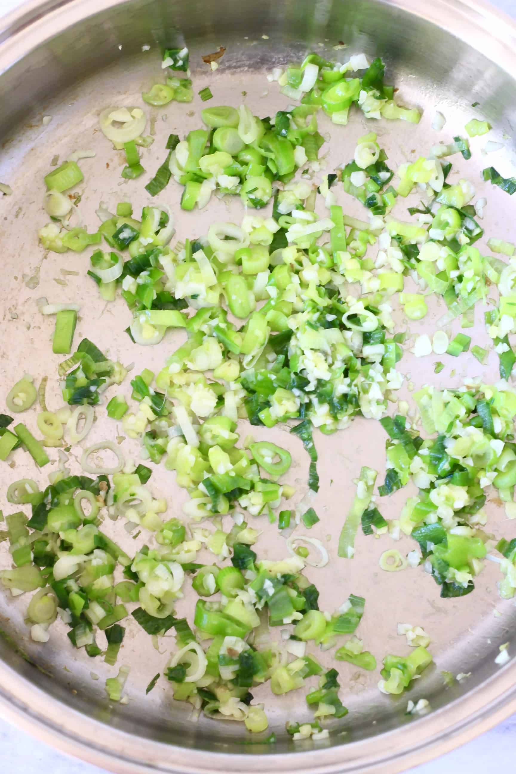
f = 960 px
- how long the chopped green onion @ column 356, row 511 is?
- Looks like 39 mm.
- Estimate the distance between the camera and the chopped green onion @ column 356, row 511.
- Depth: 405 mm.
